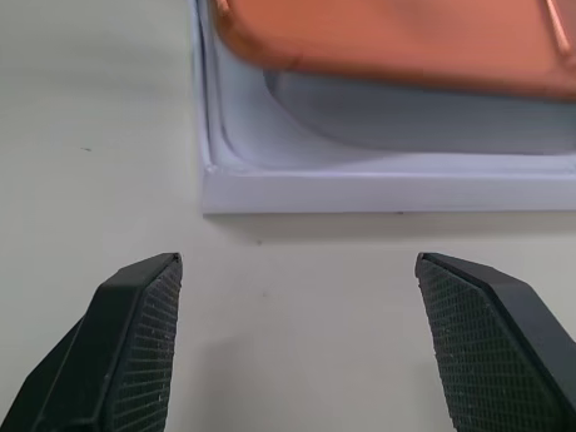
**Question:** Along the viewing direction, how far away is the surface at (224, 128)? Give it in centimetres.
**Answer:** 15.5 centimetres

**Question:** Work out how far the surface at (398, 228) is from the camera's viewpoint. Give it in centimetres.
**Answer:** 15.2 centimetres

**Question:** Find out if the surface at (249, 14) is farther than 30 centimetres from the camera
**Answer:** nope

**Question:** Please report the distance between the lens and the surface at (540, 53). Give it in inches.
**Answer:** 6.7 inches

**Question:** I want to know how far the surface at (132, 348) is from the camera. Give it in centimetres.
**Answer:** 6.5 centimetres

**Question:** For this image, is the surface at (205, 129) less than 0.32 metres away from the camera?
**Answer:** yep

